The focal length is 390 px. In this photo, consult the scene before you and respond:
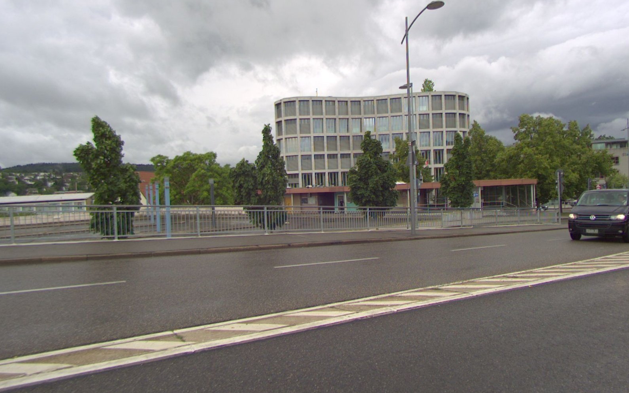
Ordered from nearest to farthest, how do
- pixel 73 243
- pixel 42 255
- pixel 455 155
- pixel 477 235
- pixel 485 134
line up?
pixel 42 255
pixel 73 243
pixel 477 235
pixel 455 155
pixel 485 134

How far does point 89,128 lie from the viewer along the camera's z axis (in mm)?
12233

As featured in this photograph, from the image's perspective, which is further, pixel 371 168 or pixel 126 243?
pixel 371 168

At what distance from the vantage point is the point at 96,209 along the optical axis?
39.0ft

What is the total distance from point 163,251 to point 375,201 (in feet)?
35.8

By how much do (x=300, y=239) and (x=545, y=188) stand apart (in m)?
42.1

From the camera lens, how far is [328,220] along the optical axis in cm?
1590

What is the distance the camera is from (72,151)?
11.5 metres

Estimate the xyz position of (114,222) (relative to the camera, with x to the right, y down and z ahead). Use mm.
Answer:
(-6137, 750, 11839)

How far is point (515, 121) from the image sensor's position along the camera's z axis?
4718 cm

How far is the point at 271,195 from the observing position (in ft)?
49.5

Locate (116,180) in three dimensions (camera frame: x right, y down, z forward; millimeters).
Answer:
(-6272, -482, 12159)

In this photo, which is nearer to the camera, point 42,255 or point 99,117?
point 42,255

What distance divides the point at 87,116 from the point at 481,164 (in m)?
49.6

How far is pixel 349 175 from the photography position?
58.8 ft

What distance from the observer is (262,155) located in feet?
50.0

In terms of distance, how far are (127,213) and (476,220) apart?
17.5 m

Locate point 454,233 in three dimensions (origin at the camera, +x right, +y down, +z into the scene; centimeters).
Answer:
(581, 148, 1633)

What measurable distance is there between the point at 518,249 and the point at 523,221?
14840 millimetres

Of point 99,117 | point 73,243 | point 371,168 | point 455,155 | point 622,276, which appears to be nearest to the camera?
point 622,276

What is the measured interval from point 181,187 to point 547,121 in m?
47.1

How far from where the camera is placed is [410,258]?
30.3ft

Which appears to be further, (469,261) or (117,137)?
(117,137)
